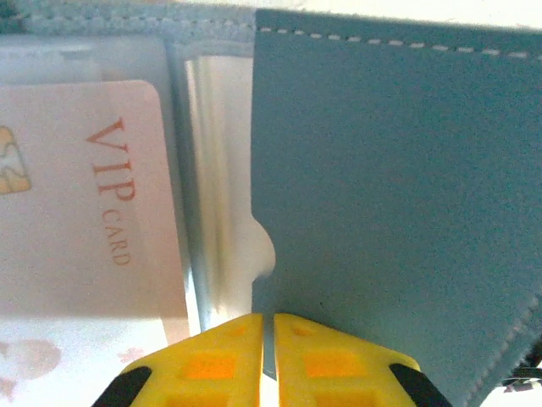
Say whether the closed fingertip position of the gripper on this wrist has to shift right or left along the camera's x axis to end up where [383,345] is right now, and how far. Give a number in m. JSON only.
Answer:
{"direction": "right", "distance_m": 0.027}

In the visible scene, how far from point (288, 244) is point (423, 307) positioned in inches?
1.20

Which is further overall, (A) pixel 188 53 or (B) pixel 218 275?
(B) pixel 218 275

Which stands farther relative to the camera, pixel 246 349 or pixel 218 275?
pixel 218 275

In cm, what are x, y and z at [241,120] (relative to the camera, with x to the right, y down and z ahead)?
(-0.5, -1.8, 7.1)

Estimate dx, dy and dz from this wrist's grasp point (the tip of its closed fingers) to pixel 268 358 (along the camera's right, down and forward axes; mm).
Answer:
(0, 8, 0)

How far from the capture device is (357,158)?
0.060m

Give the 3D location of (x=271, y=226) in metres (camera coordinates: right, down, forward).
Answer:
(0.001, 0.005, 0.074)

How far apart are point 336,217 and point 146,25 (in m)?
0.051

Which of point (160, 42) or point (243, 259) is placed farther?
point (243, 259)

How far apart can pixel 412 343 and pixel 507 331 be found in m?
0.019

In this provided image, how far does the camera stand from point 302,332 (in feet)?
0.252

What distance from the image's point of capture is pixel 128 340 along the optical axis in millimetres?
79

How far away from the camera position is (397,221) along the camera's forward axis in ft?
0.206

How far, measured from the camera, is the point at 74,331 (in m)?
0.073

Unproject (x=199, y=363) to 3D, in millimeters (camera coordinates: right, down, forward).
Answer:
(-14, 33, 69)

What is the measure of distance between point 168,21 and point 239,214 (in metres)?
0.042

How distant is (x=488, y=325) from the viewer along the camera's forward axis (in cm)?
6.4

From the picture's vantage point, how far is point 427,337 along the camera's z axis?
7.1 cm

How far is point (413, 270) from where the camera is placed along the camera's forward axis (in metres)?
0.065

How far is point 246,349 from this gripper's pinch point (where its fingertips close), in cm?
2.5

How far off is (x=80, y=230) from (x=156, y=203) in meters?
0.015

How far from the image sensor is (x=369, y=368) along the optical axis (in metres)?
0.063
